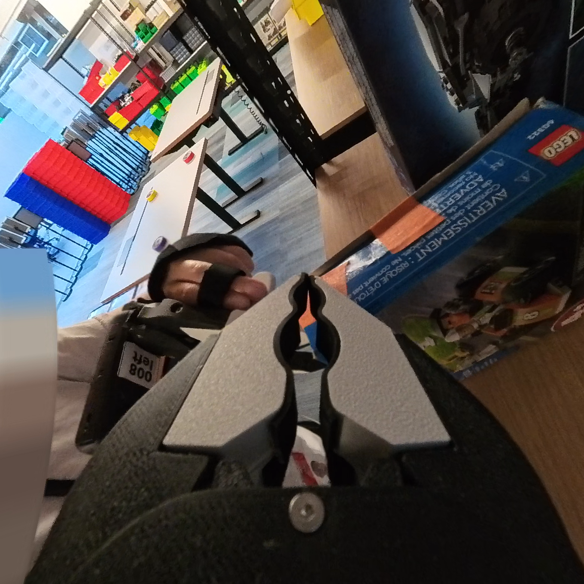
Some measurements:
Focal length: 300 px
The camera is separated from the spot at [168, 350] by 25.7 centimetres.
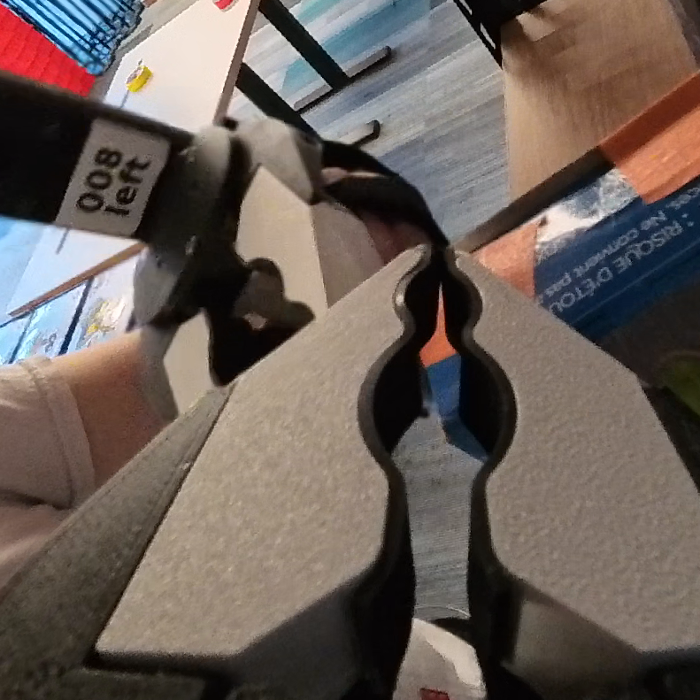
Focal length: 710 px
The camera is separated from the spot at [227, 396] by 9.8 centimetres.
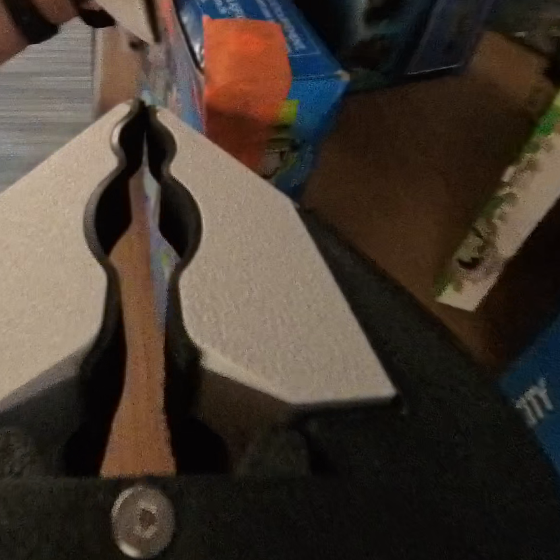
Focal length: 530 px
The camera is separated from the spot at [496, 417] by 7.6 centimetres.
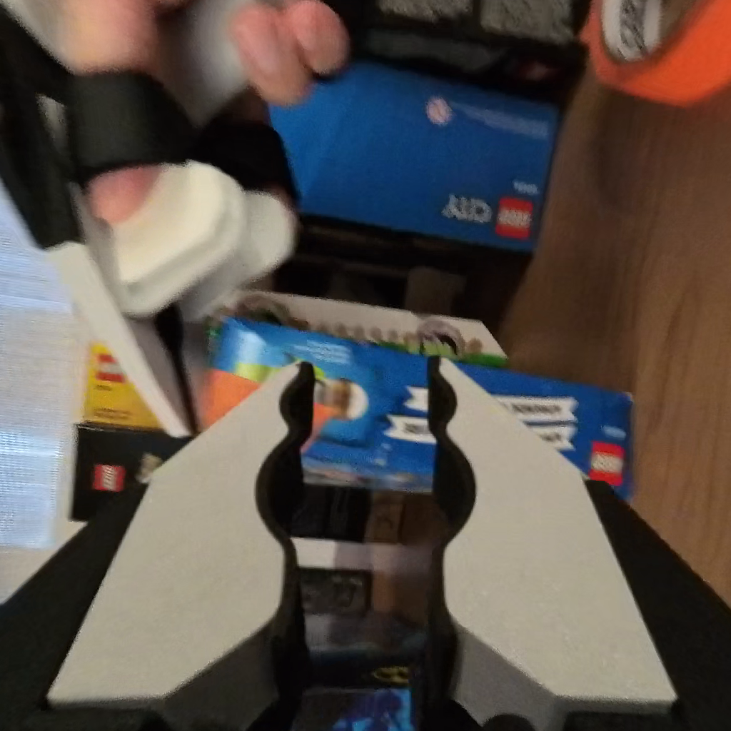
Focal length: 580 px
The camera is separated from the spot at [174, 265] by 17.0 centimetres.
